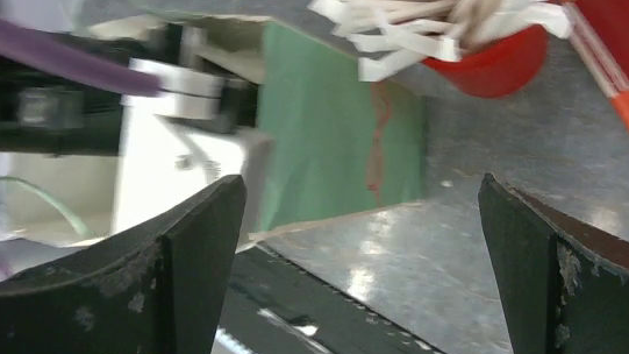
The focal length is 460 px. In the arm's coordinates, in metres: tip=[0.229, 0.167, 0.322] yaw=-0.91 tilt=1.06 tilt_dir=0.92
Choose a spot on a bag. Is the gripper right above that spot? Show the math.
Bag: pixel (335, 132)
Going straight down, the gripper lands at: (498, 182)
Gap right in the picture: about -0.071 m
Gap up in the picture: about 0.031 m
Picture right, in the arm's axes = (cos(yaw), sin(yaw)) = (cos(-0.91), sin(-0.91)) = (0.614, -0.790)
Picture up, in the arm's axes = (-sin(yaw), cos(yaw)) = (0.790, 0.614)
Move = gap right * picture right + gap up * picture up = -0.071 * (0.614, -0.790) + 0.031 * (0.790, 0.614) = (-0.019, 0.075) m
New position = tip + move = (0.229, 0.167) + (-0.019, 0.075) = (0.210, 0.242) m
Distance to move = sqrt((-0.019)^2 + 0.075^2) = 0.077 m
Lined up (within 0.02 m)? 0.077 >= 0.02, so no
